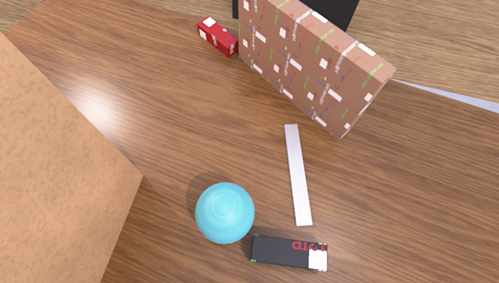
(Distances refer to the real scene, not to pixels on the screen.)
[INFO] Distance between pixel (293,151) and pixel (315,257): 11.8 centimeters
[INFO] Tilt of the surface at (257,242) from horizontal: 0 deg
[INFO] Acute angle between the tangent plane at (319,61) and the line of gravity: 0 deg
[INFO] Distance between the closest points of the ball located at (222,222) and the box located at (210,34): 18.8 centimeters
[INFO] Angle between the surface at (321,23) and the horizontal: 0 deg
